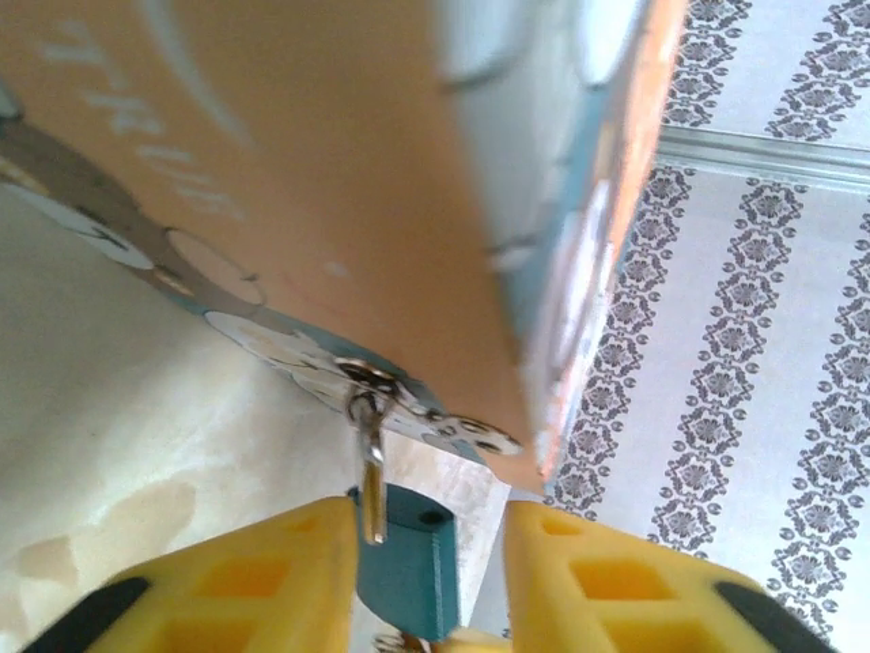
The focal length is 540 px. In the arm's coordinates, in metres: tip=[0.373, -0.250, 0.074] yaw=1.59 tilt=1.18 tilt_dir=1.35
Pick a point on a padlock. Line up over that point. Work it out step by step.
Padlock: at (408, 559)
Going straight down, the gripper lands at: (416, 521)
Error right in the image ≈ -0.002 m
Error up in the image ≈ -0.010 m
Image right, in the arm's axes = (cos(yaw), sin(yaw)) = (cos(1.59), sin(1.59)) = (-0.019, 1.000)
Image up, in the arm's axes = (-sin(yaw), cos(yaw)) = (-1.000, -0.019)
Move = error right × image right + error up × image up = -0.002 × (-0.019, 1.000) + (-0.010) × (-1.000, -0.019) = (0.010, -0.002) m
Target = tip + move = (0.373, -0.250) + (0.010, -0.002) = (0.383, -0.252) m
Distance to move = √(0.010² + (-0.002)²) = 0.010 m
Already lined up (within 0.02 m)? 0.010 < 0.02, so yes
